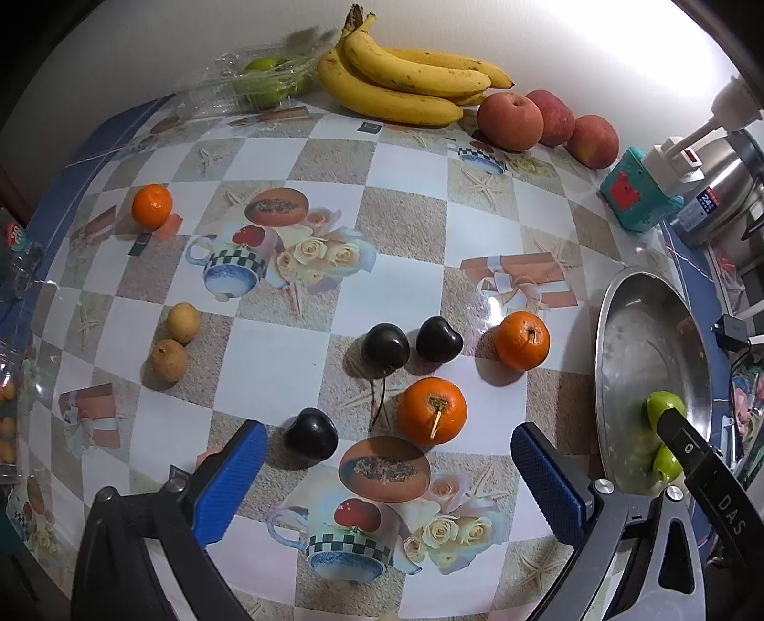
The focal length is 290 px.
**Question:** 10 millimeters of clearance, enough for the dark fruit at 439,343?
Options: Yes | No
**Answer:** No

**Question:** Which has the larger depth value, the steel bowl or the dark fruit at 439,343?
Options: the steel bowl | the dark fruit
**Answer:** the steel bowl

